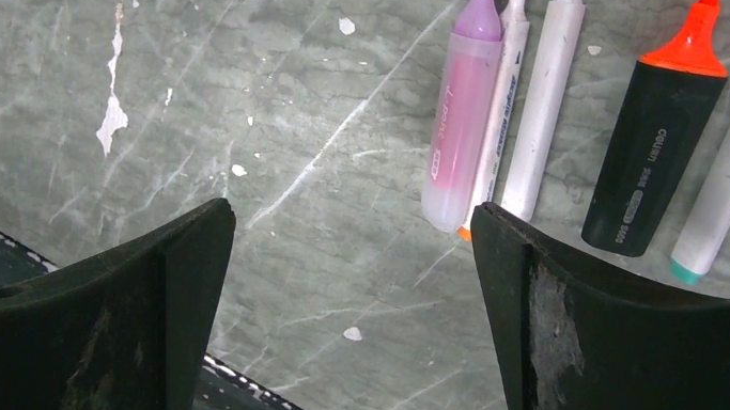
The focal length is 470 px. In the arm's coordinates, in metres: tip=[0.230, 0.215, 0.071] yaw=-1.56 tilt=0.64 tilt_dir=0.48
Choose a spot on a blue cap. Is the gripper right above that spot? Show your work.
Blue cap: at (686, 277)
Where the gripper would land: (404, 155)
Gap right in the image ~ 0.115 m
Gap up in the image ~ -0.035 m
Image right, in the arm's axes = (cos(yaw), sin(yaw)) = (cos(-1.56), sin(-1.56)) = (0.011, -1.000)
Image up, in the arm's axes = (-sin(yaw), cos(yaw)) = (1.000, 0.011)
Move = gap right * image right + gap up * image up = 0.115 * (0.011, -1.000) + (-0.035) * (1.000, 0.011) = (-0.034, -0.115) m
New position = tip + move = (0.230, 0.215) + (-0.034, -0.115) = (0.196, 0.100) m
Distance to move = sqrt((-0.034)**2 + (-0.115)**2) = 0.120 m
Lined up (within 0.02 m)? 0.120 >= 0.02, so no
